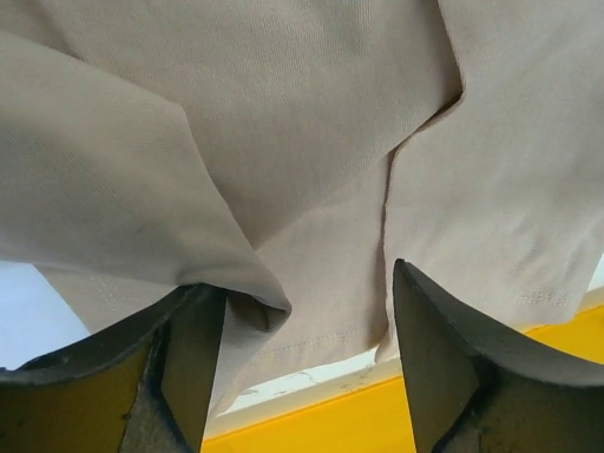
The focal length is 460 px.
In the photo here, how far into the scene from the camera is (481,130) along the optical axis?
0.546 ft

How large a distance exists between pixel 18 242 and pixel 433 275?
0.164m

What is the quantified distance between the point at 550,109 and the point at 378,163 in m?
0.070

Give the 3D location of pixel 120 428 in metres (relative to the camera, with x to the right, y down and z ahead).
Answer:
(-0.027, 0.031, 0.071)

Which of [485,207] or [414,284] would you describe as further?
[485,207]

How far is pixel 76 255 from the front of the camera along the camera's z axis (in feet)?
0.433

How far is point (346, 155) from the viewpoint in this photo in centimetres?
15.5

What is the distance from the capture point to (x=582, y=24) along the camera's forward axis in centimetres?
14.4

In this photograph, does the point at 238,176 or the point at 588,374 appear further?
the point at 238,176

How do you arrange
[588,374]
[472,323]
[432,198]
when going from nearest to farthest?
[588,374], [472,323], [432,198]

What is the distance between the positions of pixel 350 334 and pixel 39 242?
0.520 feet

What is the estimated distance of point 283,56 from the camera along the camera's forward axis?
128mm

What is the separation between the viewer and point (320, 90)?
13.7 cm

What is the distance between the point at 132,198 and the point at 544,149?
15.8cm

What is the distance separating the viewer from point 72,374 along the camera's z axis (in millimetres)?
63

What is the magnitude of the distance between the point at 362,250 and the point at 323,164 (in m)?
0.053

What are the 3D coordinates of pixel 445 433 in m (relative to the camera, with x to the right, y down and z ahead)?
(0.029, 0.041, 0.092)

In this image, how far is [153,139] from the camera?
0.126 metres

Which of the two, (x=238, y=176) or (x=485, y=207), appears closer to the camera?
(x=238, y=176)

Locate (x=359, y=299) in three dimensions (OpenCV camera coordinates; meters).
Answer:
(0.027, 0.034, 0.219)

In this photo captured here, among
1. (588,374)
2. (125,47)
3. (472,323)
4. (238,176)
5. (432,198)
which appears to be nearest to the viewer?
(588,374)

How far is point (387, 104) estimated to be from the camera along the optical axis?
0.478 ft

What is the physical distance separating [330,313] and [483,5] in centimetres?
14.7
